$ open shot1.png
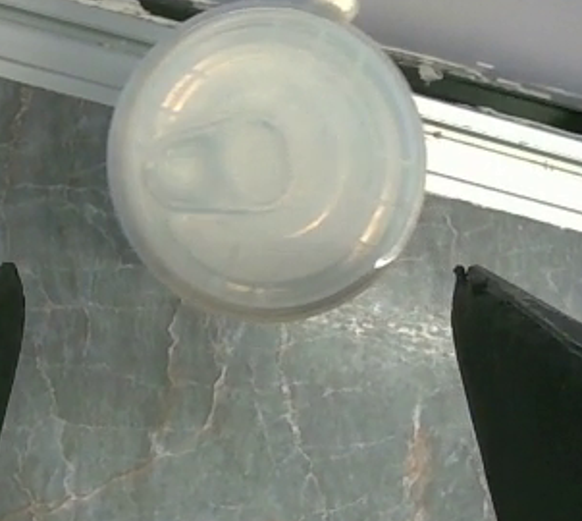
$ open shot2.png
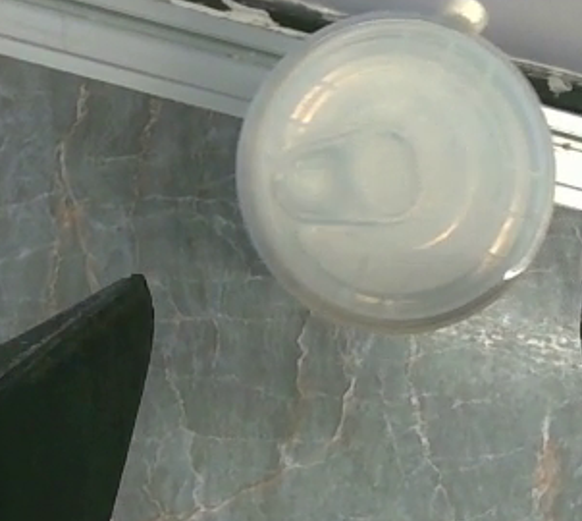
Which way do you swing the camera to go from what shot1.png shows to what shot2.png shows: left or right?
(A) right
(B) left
B
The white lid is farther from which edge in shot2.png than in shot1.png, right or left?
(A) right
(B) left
B
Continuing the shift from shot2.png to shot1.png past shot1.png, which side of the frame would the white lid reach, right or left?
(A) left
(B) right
A
